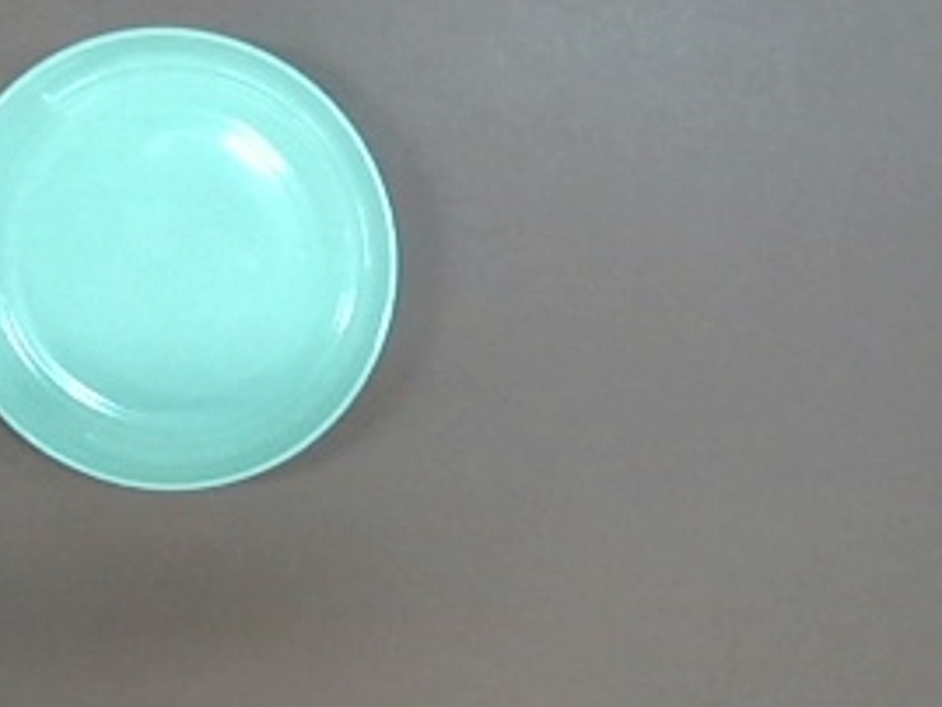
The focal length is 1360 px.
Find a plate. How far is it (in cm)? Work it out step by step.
Location: (166, 236)
Endpoints: (166, 29), (166, 488)
Size in pixels = 488 - 29 = 459 px
Real size ≈ 19.8 cm
Distance from the camera = focal length · real size / size in pixels = 1360 · 19.8 / 459 = 58.7 cm
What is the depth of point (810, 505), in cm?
62.7
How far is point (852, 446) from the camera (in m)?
0.621
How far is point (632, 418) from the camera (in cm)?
62.0
